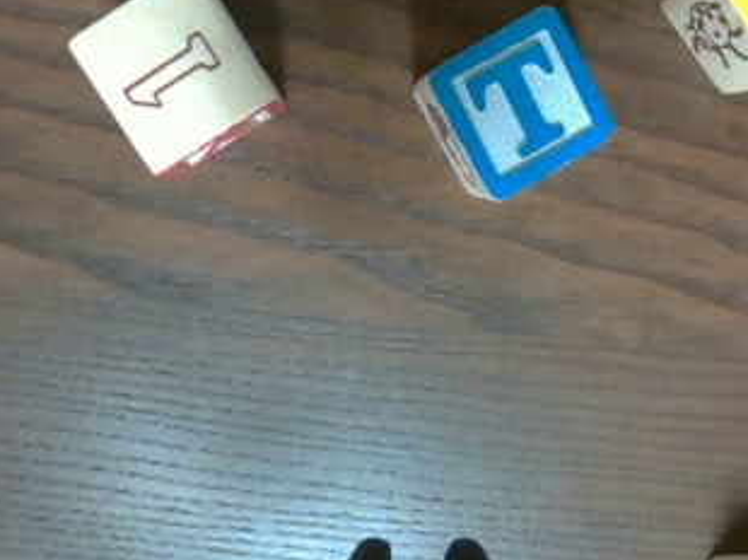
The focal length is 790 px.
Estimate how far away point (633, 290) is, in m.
0.201
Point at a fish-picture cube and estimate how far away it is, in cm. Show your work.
Position in the image: (510, 100)
Edge pixels: (480, 44), (553, 172)
Apparent span = sqrt((553 - 480)^2 + (172 - 44)^2) = 147 px
True span: about 3.0 cm
Depth = focal length * true span / apparent span = 790 * 3.0 / 147 = 16.1 cm
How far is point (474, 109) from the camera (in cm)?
15.9
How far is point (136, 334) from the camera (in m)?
0.191
